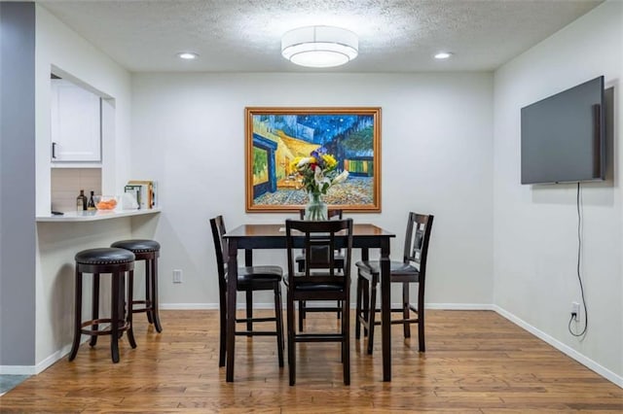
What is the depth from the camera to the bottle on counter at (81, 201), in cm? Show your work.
Edges: (81, 189), (81, 210)
Real span parallel to the image plane ≈ 19.9 cm
Apparent span = 210 - 189 = 21 px
Focal length ≈ 480 px
Distance from the camera = focal length · real span / apparent span = 480 · 19.9 / 21 = 454.9 cm
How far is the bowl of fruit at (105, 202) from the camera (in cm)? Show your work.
Edges: (96, 203), (117, 203)
Real span parallel to the image plane ≈ 16.8 cm
Apparent span = 117 - 96 = 21 px
Distance from the camera = focal length · real span / apparent span = 480 · 16.8 / 21 = 384.0 cm
